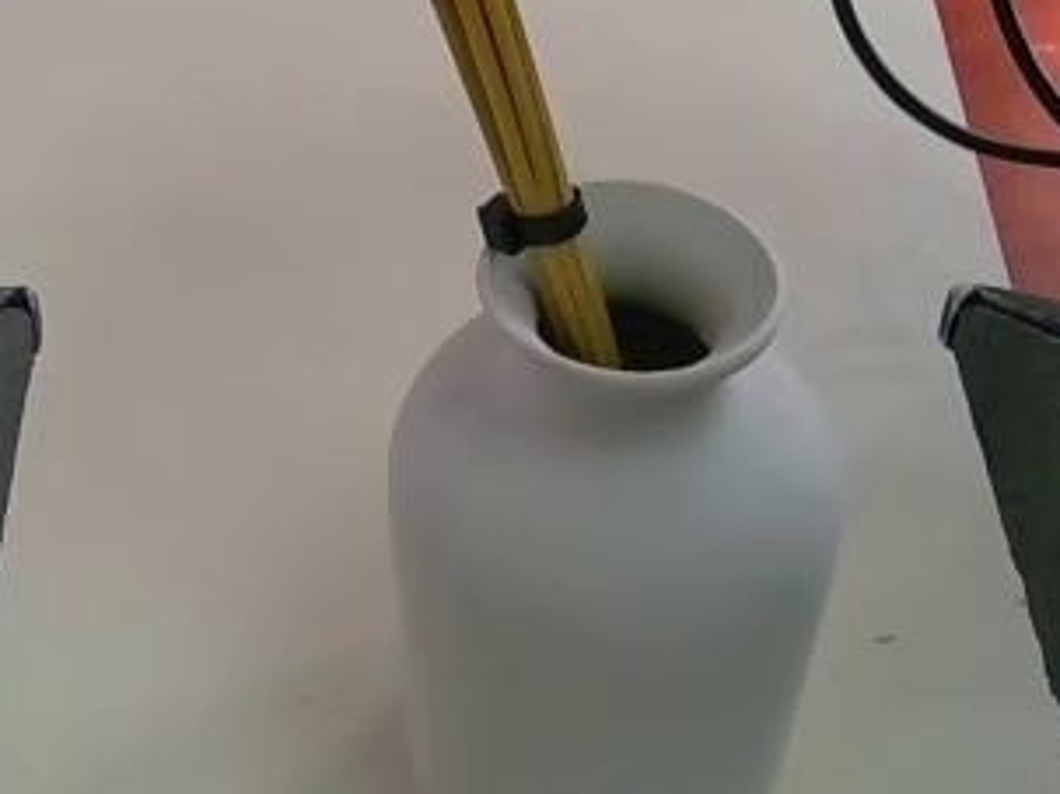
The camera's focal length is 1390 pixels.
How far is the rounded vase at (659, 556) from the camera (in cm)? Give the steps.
Actual size ≈ 7.1 cm
Edges: (397, 556), (837, 556)
Size in pixels = 837 - 397 = 440 px
Distance = focal length * actual size / size in pixels = 1390 * 7.1 / 440 = 22.4 cm
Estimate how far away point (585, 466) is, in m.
0.205
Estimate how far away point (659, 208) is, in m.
0.225
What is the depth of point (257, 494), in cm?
35.3
